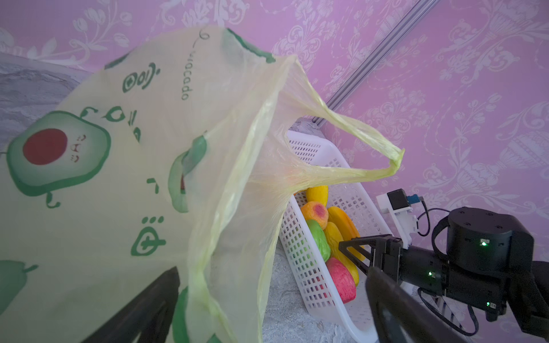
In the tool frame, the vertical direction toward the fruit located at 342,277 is down.
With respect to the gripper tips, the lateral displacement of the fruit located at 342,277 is 0.123 m to the right.
